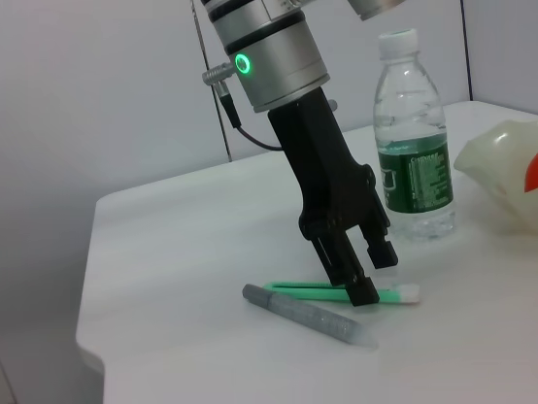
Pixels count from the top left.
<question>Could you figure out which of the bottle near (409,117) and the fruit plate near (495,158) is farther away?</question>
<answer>The farther one is the fruit plate.</answer>
